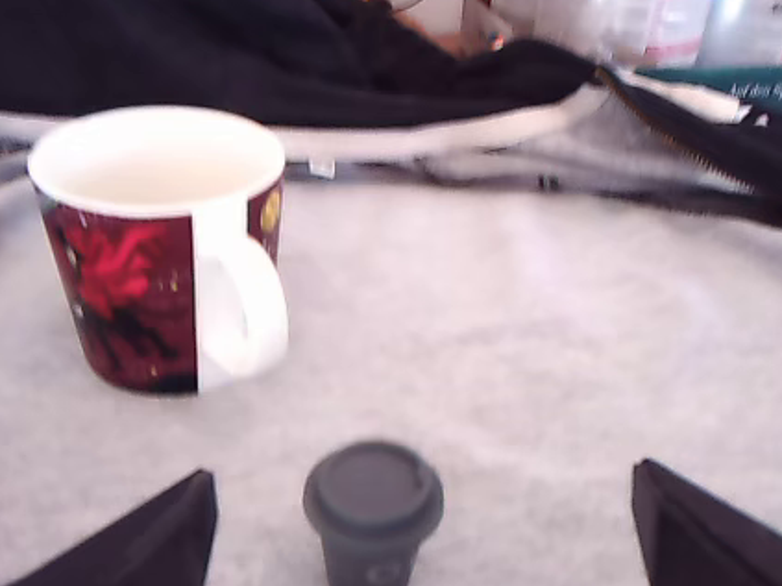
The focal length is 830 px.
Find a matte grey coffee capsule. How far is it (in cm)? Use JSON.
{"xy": [372, 522], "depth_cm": 21.3}
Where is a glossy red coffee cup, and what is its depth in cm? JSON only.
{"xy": [163, 248], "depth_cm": 24.5}
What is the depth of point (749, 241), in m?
0.41
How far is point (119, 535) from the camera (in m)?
0.11
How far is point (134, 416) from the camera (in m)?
0.29
